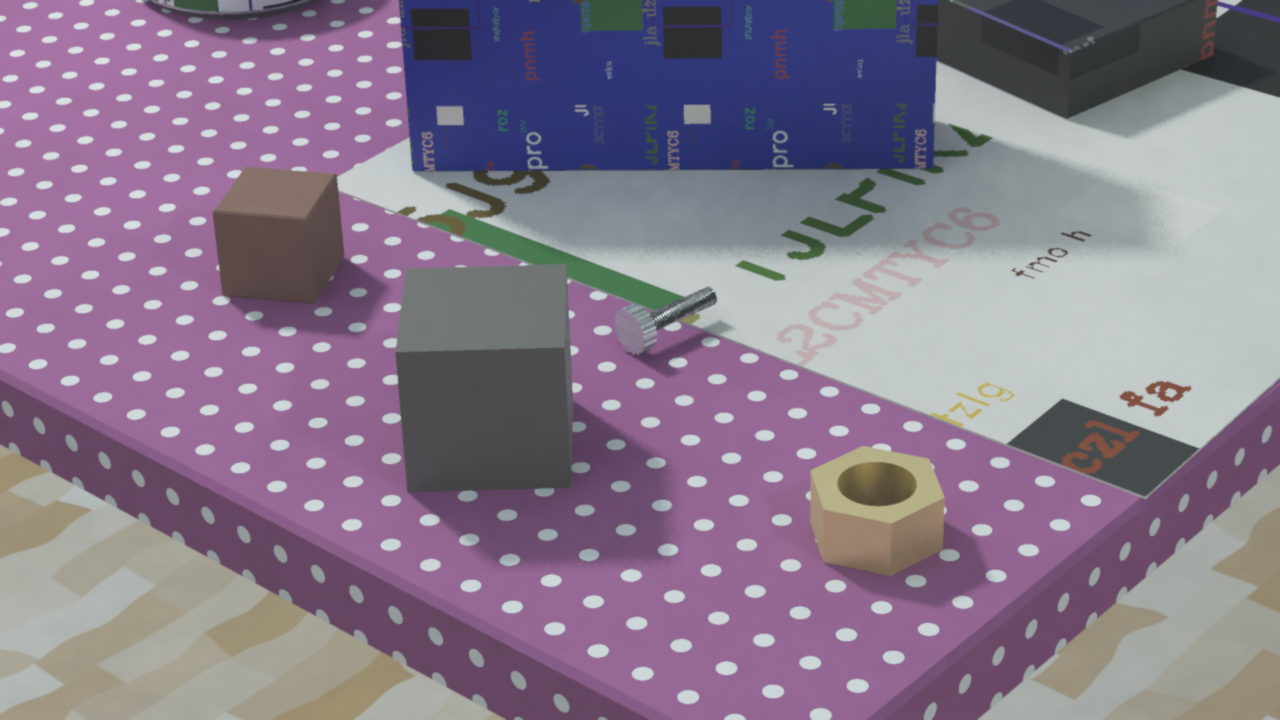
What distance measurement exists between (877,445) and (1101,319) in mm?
96

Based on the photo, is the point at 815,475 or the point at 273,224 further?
the point at 273,224

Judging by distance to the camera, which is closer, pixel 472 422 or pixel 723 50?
pixel 472 422

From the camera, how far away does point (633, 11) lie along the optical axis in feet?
2.977

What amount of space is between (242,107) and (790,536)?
0.321m

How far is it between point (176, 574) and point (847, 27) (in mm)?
1381

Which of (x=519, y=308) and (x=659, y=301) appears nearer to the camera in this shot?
(x=519, y=308)

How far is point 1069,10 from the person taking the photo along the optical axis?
0.974m

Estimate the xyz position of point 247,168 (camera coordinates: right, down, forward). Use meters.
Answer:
(-0.122, -0.059, 0.883)

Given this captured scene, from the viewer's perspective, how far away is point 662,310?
33.09 inches

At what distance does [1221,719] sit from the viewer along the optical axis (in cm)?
200.8

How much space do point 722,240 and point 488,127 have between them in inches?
3.61

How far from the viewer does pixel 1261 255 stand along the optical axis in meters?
0.878

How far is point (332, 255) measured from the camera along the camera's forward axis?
88.2cm

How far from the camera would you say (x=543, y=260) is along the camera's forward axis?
2.914ft

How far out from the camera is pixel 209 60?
1.021 metres

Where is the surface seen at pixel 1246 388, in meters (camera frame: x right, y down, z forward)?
(0.173, 0.008, 0.813)

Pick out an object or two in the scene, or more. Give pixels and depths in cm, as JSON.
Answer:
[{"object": "nut", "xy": [876, 510], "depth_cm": 73.7}]
